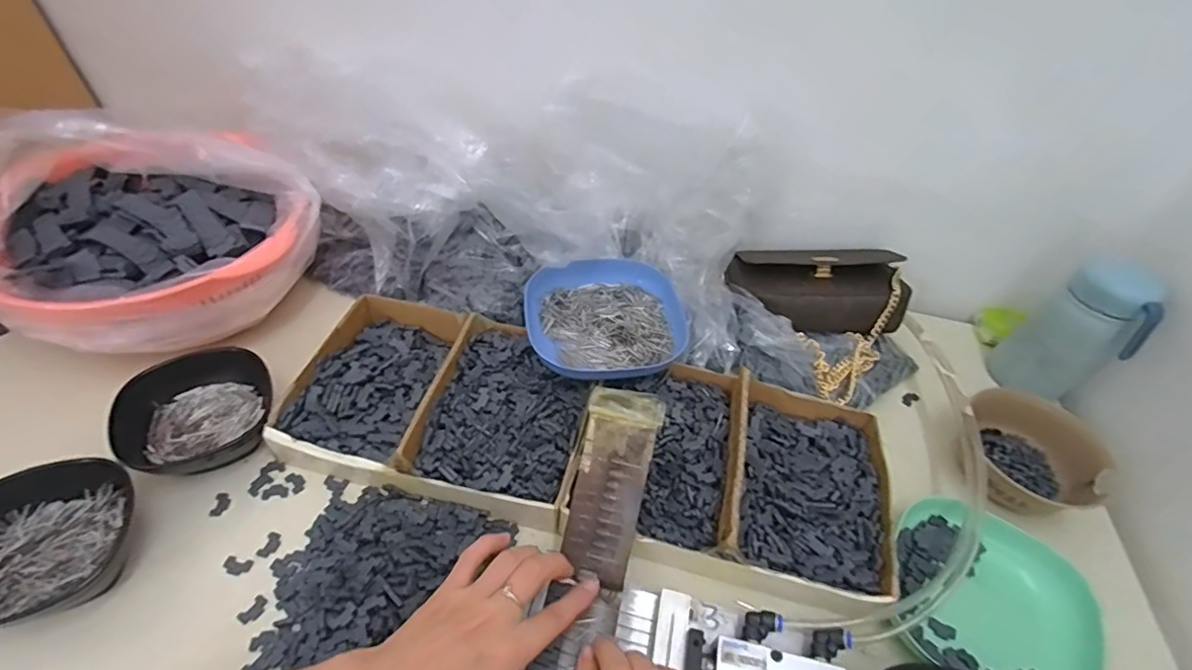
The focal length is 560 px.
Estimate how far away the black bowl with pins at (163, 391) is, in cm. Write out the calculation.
Opposite edges: (110, 410), (269, 410)
Actual span ~ 13.0 cm
Span in pixels = 269 - 110 = 159 px
Distance from the camera = focal length * actual span / span in pixels = 560 * 13.0 / 159 = 45.8 cm
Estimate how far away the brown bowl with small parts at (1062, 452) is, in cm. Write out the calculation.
Opposite edges: (987, 463), (1114, 463)
Actual span ~ 10.9 cm
Span in pixels = 1114 - 987 = 127 px
Distance from the camera = focal length * actual span / span in pixels = 560 * 10.9 / 127 = 48.1 cm
